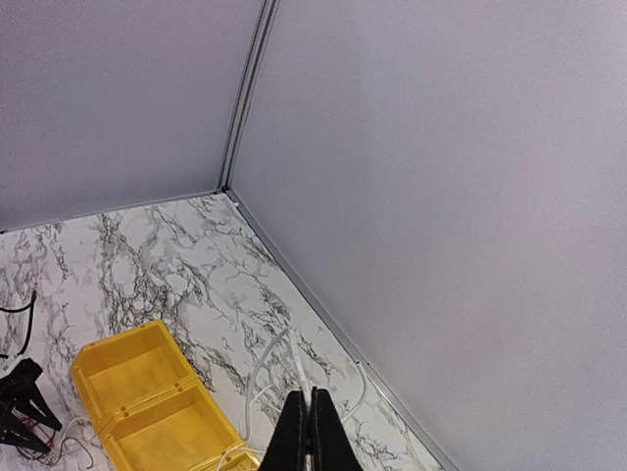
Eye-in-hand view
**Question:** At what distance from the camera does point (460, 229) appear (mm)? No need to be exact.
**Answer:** 468

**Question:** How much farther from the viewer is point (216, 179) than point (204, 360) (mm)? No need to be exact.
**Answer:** 434

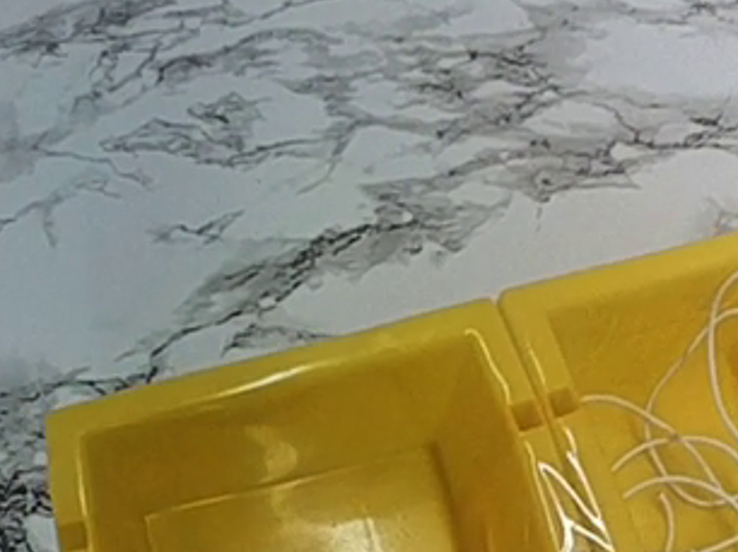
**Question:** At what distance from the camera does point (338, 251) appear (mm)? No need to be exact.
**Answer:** 312

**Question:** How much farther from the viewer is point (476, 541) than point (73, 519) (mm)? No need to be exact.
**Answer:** 77

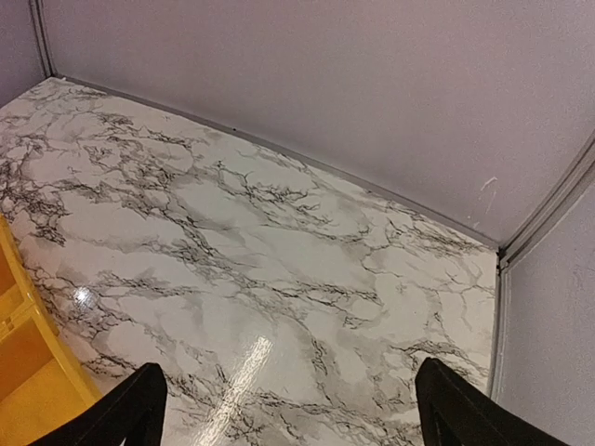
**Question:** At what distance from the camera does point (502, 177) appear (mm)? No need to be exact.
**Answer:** 401

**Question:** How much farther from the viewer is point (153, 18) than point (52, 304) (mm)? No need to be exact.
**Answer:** 169

